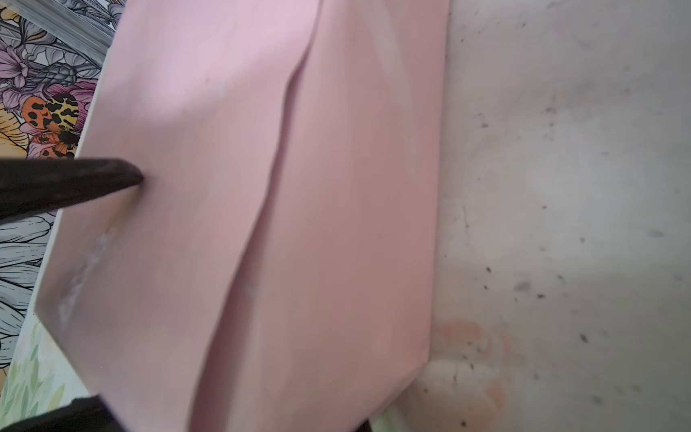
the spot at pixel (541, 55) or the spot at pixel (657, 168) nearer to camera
the spot at pixel (657, 168)

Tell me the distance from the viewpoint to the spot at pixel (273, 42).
~0.063 metres

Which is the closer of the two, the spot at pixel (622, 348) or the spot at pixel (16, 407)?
the spot at pixel (622, 348)

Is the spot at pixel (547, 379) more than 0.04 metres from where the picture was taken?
yes

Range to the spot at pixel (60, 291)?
~0.094 metres

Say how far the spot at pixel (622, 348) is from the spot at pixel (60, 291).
~0.179 metres

